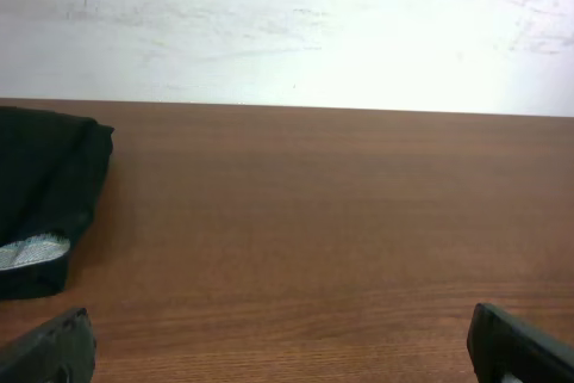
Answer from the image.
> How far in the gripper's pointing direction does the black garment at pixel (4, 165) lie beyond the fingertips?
~22.2 cm.
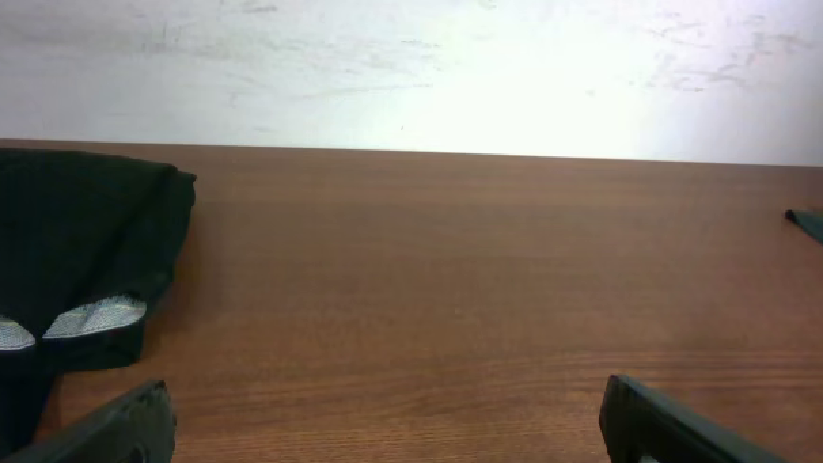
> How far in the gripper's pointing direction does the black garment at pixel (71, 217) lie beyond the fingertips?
~22.2 cm.
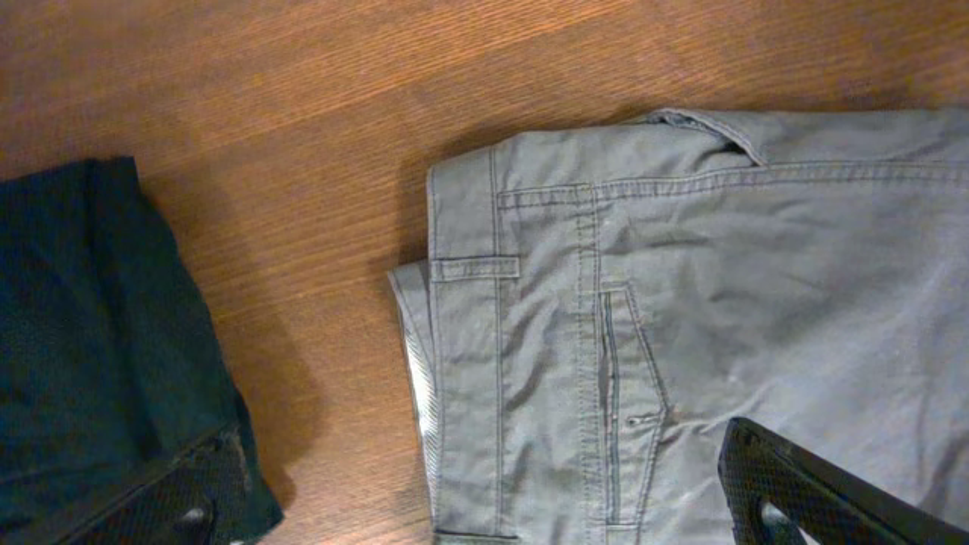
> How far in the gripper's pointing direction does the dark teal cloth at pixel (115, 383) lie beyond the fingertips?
~12.8 cm.
